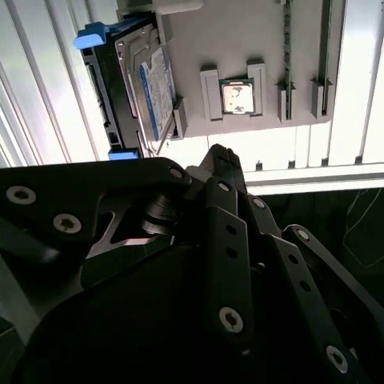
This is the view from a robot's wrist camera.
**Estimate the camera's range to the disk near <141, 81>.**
22.1 cm

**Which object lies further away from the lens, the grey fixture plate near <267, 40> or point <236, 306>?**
the grey fixture plate near <267, 40>

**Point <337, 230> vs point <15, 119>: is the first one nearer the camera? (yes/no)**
no

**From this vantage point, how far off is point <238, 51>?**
31.3 cm

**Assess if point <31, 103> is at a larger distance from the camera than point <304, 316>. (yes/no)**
yes

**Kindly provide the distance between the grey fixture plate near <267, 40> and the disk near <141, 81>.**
15.5 cm

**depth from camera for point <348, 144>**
36.7 cm

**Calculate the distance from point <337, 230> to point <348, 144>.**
122.3 cm

